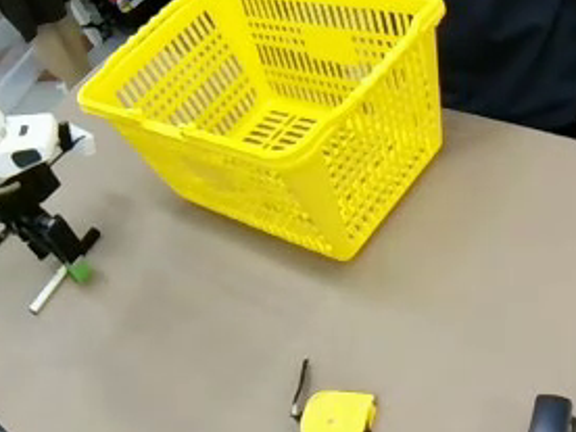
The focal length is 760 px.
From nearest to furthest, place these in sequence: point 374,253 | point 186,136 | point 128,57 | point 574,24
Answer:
point 186,136 → point 374,253 → point 128,57 → point 574,24

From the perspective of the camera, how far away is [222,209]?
85.3 centimetres

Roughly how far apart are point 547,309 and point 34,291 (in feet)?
2.047

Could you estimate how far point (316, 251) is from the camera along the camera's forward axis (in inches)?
31.36

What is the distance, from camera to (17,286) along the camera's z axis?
0.951 meters

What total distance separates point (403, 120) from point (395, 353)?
224 millimetres

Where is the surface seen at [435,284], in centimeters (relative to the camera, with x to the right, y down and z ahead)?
(14.0, 6.5, 71.1)

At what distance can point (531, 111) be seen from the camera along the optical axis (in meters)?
1.018

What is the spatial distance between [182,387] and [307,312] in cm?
14.6

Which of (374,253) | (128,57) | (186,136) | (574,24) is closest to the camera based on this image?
(186,136)

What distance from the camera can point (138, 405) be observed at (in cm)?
74.0

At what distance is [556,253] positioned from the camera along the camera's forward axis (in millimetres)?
684

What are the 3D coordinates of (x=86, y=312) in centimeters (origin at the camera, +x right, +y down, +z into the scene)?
(-23.7, 11.2, 86.7)

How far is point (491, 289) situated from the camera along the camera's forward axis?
685 mm

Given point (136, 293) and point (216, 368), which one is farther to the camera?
point (136, 293)

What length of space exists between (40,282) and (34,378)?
15.5cm

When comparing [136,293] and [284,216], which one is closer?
[284,216]

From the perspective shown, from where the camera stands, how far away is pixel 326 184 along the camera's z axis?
668mm

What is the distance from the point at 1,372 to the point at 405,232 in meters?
0.502

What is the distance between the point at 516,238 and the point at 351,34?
11.30 inches

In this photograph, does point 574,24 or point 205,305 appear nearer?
point 205,305

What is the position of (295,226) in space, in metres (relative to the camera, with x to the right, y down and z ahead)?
(0.007, 0.010, 0.748)

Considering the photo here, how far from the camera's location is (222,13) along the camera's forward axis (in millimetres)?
921
